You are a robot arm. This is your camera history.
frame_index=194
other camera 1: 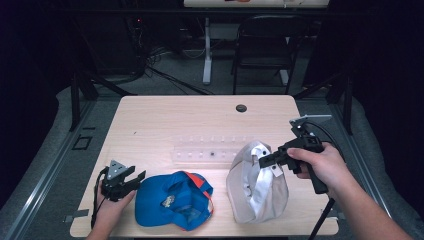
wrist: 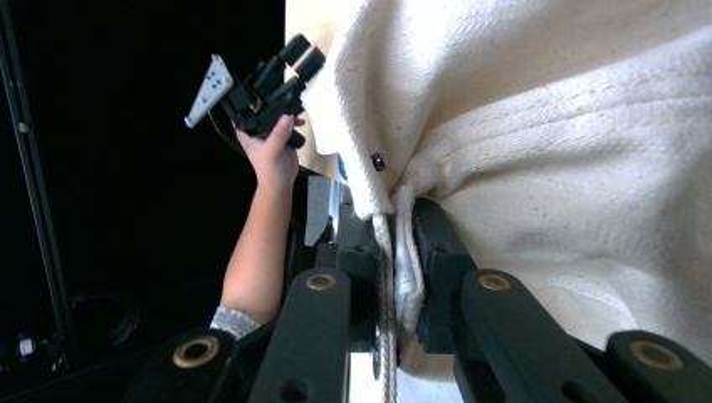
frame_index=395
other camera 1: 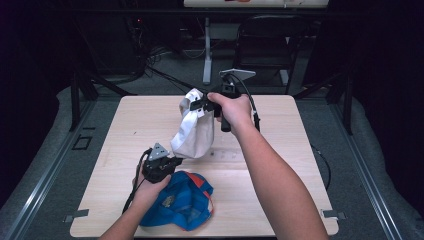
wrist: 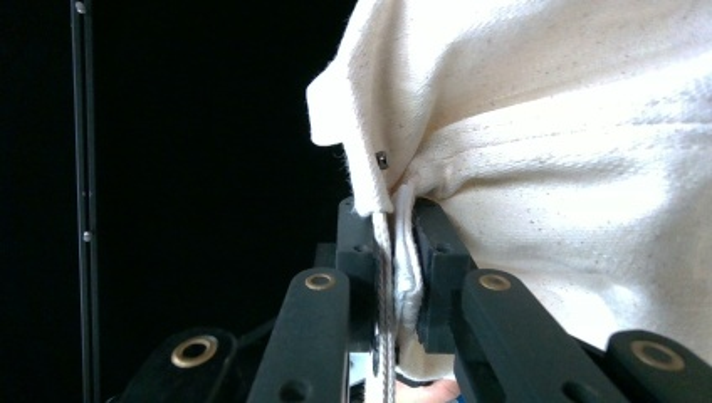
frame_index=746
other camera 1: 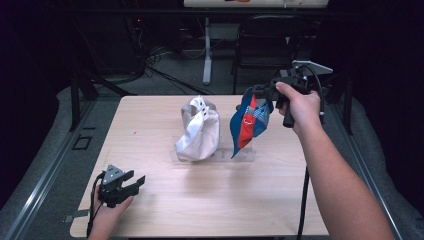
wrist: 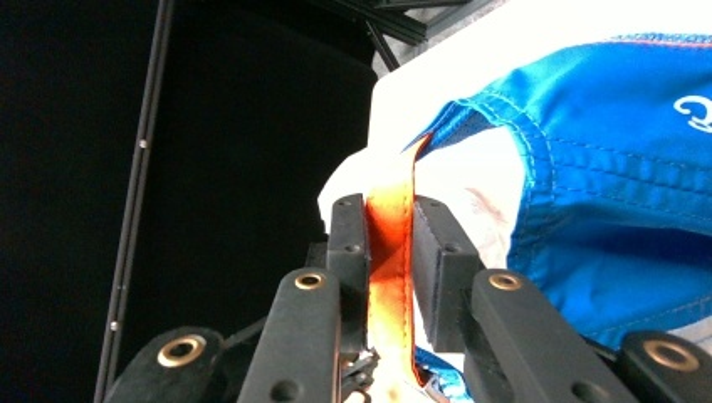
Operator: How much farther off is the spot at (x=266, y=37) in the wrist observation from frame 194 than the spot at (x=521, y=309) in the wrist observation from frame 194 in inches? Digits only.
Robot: 46
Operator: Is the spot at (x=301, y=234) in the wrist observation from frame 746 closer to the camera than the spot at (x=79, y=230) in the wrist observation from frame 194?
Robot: Nope.
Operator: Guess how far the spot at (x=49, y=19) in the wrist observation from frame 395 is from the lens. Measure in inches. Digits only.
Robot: 31
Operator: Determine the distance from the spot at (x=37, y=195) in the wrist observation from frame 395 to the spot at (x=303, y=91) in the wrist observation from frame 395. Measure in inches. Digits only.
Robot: 29
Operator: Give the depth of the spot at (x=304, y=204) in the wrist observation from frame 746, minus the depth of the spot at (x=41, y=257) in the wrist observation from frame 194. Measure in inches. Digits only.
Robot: 13
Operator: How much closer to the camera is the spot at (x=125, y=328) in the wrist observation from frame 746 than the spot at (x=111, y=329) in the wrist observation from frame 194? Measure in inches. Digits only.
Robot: 9
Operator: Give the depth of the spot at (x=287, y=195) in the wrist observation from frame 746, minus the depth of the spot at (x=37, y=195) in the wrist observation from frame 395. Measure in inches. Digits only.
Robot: 19
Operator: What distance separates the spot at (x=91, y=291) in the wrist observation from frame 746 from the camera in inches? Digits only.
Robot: 40
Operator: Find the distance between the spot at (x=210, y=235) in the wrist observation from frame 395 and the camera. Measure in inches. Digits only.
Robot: 42
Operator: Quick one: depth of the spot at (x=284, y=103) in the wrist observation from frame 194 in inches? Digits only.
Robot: 17
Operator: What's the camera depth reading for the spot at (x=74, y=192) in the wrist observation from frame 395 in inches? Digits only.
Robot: 35
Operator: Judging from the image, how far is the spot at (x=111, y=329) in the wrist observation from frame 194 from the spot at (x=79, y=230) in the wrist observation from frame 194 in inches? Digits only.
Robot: 16
